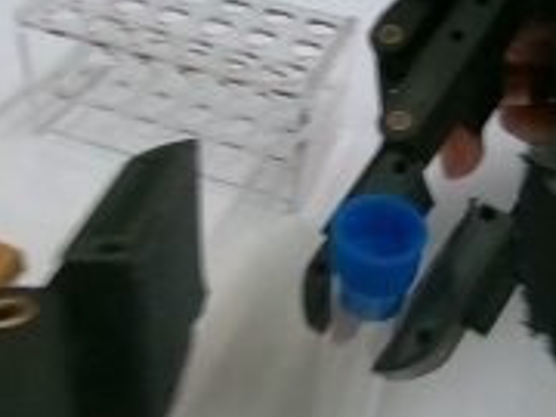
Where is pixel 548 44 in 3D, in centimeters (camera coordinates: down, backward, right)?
(-4.6, -18.3, 7.6)

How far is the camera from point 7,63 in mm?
422

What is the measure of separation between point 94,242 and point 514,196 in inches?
12.64

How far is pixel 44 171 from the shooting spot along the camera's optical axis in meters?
0.350

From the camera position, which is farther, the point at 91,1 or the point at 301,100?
the point at 91,1

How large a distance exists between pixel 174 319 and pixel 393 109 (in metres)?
0.080

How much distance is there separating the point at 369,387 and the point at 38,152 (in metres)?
0.268

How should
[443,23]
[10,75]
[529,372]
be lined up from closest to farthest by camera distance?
[443,23], [529,372], [10,75]

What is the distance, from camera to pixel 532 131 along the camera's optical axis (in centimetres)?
19.7

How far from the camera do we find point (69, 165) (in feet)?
1.163

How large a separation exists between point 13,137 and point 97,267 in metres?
0.320

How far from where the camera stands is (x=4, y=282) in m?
0.194

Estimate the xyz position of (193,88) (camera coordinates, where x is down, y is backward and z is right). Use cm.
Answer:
(-5.7, -31.7, -4.0)

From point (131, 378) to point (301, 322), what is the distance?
21.3cm

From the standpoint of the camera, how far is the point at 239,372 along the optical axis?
273 mm

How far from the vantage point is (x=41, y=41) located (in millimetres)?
439

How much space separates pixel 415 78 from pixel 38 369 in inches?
4.42

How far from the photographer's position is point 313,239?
1.081ft

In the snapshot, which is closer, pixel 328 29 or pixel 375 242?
pixel 375 242

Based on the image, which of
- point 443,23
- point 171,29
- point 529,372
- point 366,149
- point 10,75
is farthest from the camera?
point 10,75

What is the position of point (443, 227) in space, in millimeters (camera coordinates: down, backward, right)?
(9, -342, 85)

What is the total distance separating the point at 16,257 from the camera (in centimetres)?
19.7
